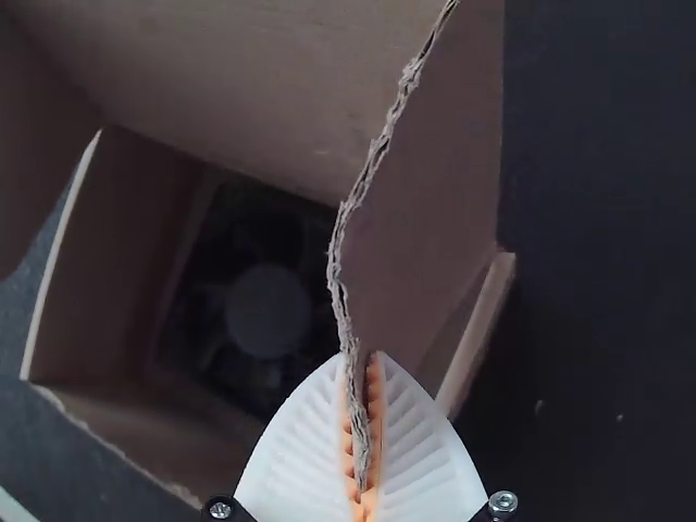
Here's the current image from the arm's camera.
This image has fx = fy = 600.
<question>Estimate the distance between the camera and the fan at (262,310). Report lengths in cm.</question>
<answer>25.6</answer>
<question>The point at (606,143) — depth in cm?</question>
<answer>25.4</answer>
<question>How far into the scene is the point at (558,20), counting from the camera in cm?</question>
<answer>26.5</answer>
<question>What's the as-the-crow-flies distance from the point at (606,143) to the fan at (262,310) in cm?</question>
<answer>17.6</answer>
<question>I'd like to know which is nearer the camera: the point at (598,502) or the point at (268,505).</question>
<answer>point at (268,505)</answer>
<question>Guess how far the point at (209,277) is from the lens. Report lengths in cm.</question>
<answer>26.4</answer>
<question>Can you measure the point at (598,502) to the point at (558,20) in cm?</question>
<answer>24.0</answer>
